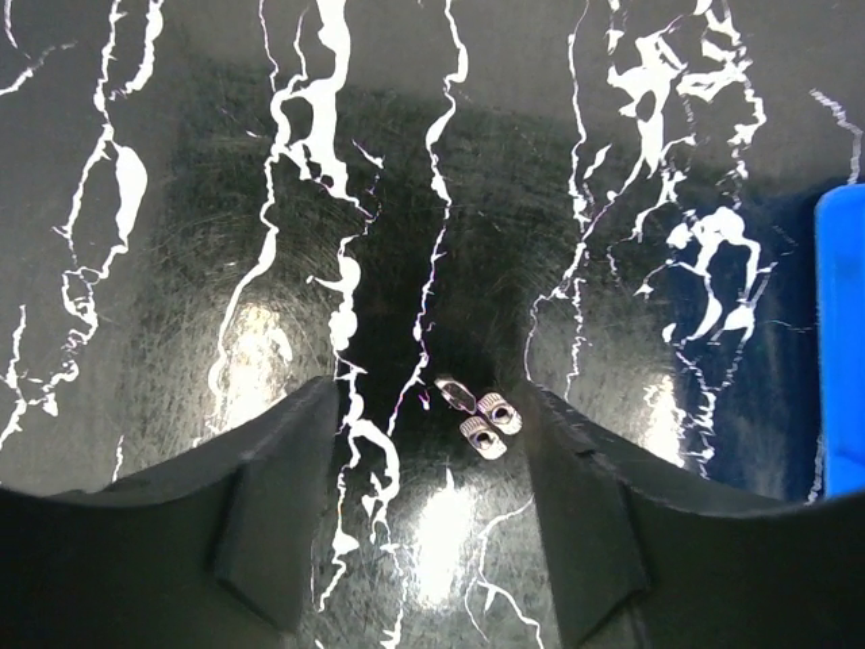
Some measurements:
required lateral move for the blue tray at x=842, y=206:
right
